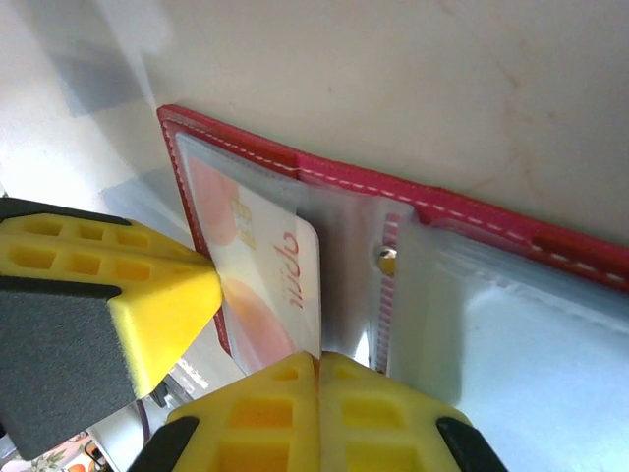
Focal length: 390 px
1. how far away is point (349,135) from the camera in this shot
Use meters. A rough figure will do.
0.07 meters
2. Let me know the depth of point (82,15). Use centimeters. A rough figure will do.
12 centimeters
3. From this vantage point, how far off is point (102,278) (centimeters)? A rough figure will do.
10 centimeters
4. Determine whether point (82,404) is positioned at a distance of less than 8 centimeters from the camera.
nope
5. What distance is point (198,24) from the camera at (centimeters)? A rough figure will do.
8 centimeters
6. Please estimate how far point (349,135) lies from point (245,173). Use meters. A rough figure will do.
0.03 meters
